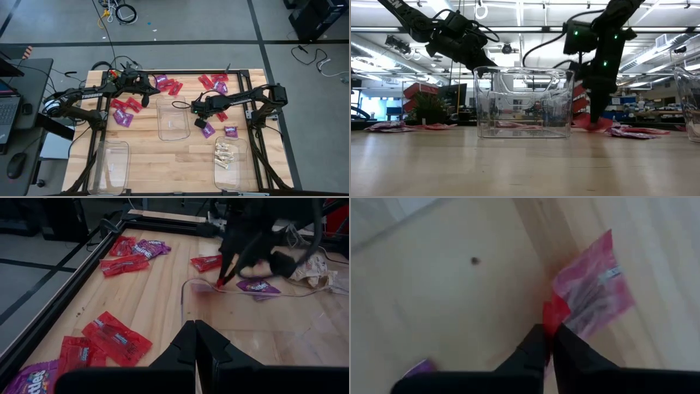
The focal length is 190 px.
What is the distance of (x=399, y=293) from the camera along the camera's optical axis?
12.1 centimetres

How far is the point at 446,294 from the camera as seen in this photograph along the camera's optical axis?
0.409 feet

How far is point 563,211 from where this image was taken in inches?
5.10

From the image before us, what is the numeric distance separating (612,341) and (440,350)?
123 mm

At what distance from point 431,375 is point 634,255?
0.147 metres

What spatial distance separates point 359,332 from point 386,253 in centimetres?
5.4

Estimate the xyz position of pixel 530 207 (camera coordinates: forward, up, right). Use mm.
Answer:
(127, 59, 3)

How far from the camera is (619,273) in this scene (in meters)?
0.135

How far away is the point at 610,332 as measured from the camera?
13.9 cm

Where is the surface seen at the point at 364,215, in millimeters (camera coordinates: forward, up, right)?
(116, 50, -99)

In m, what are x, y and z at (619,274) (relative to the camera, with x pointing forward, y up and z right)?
(0.135, 0.015, 0.067)

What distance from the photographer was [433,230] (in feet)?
0.397

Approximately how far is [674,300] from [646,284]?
0.026 metres

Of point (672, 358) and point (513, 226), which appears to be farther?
point (672, 358)

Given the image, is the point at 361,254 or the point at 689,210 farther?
the point at 689,210

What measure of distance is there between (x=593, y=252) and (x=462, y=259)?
0.087 meters

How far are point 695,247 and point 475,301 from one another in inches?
6.54

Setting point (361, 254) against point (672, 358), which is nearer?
point (361, 254)

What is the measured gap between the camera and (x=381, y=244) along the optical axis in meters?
0.118

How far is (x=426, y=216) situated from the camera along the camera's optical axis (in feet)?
0.394

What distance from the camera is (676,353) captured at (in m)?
0.147
